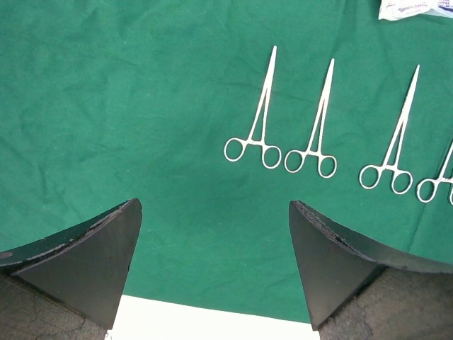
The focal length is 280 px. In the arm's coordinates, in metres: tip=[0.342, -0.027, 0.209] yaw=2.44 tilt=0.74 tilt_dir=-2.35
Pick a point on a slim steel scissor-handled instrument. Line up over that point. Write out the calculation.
Slim steel scissor-handled instrument: at (328, 84)
Where the gripper would land: (212, 163)
Error right in the image ≈ 0.136 m
Error up in the image ≈ 0.093 m
Image right, in the arm's axes = (cos(yaw), sin(yaw)) = (cos(2.44), sin(2.44)) = (-0.764, 0.645)
Image up, in the arm's axes = (-sin(yaw), cos(yaw)) = (-0.645, -0.764)
Move = error right × image right + error up × image up = 0.136 × (-0.764, 0.645) + 0.093 × (-0.645, -0.764) = (-0.164, 0.017) m
New position = tip + move = (0.342, -0.027) + (-0.164, 0.017) = (0.178, -0.010) m
Distance to move = √((-0.164)² + 0.017²) = 0.165 m
Lined up to begin with (within 0.02 m)? 0.165 ≥ 0.02, so no
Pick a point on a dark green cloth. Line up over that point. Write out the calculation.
Dark green cloth: at (126, 95)
Where the gripper would land: (212, 163)
Error right in the image ≈ -0.098 m
Error up in the image ≈ 0.079 m
Image right, in the arm's axes = (cos(yaw), sin(yaw)) = (cos(2.44), sin(2.44)) = (-0.764, 0.645)
Image up, in the arm's axes = (-sin(yaw), cos(yaw)) = (-0.645, -0.764)
Move = error right × image right + error up × image up = -0.098 × (-0.764, 0.645) + 0.079 × (-0.645, -0.764) = (0.024, -0.124) m
New position = tip + move = (0.342, -0.027) + (0.024, -0.124) = (0.366, -0.151) m
Distance to move = √(0.024² + (-0.124)²) = 0.126 m
Lined up to begin with (within 0.02 m)? 0.126 ≥ 0.02, so no
